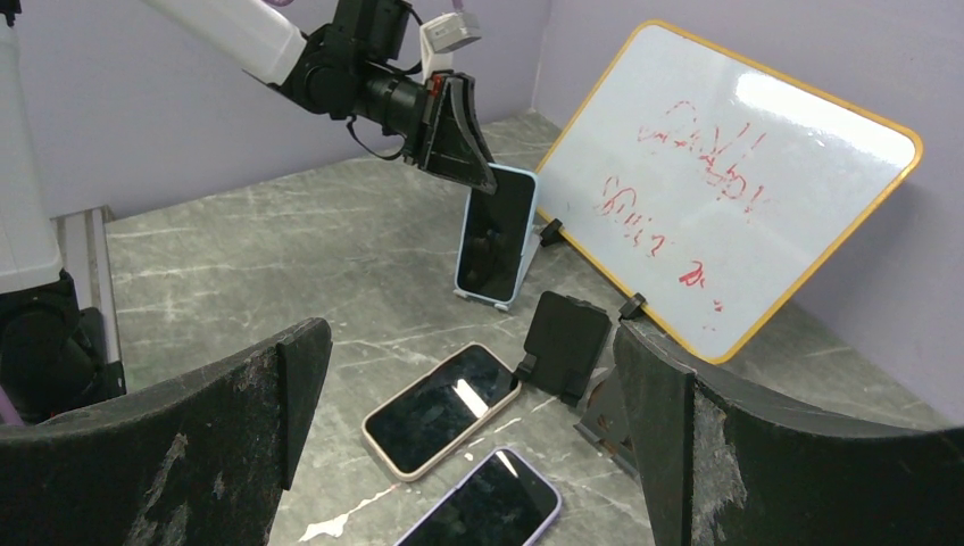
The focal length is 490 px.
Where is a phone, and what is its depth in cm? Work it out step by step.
Pixel: (496, 232)
Edges: (488, 303), (512, 168)
Size in pixels = √((512 - 488)² + (303 - 168)²) = 137 px
Physical size ≈ 15.3 cm
Depth = focal length · physical size / size in pixels = 490 · 15.3 / 137 = 54.7 cm
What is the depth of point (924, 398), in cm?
52.4
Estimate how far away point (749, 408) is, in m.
0.078
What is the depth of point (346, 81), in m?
0.476
